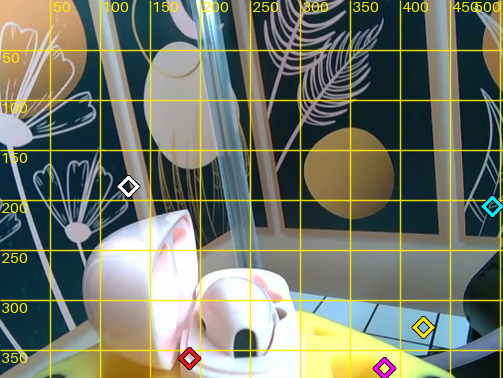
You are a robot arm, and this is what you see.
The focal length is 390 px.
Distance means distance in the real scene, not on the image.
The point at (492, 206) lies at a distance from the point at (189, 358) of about seventy-one centimetres.
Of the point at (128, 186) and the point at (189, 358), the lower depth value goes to the point at (189, 358).
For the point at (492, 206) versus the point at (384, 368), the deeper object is the point at (492, 206).
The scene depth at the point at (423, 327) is sixty-three centimetres.
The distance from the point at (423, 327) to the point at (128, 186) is fifty-three centimetres.
